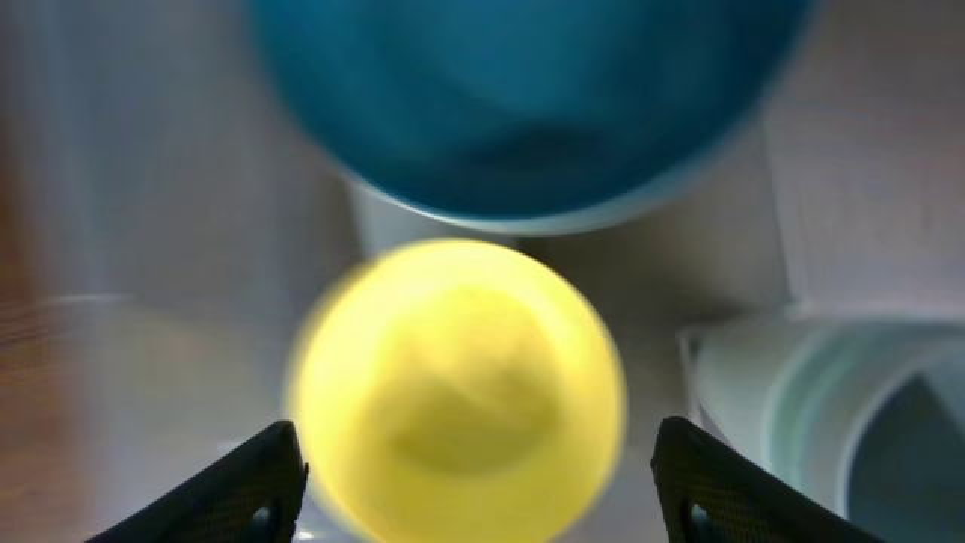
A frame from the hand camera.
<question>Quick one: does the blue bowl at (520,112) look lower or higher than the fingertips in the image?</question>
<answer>higher</answer>
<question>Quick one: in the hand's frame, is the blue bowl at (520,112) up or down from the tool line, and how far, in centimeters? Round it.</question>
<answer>up by 4 cm</answer>
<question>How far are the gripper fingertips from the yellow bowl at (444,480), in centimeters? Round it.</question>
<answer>13 cm</answer>
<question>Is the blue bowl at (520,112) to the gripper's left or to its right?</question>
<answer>right</answer>
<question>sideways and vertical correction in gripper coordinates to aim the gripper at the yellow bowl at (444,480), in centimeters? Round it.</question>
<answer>left by 2 cm, then down by 10 cm</answer>
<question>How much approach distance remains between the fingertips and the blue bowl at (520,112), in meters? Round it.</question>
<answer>0.17 m</answer>
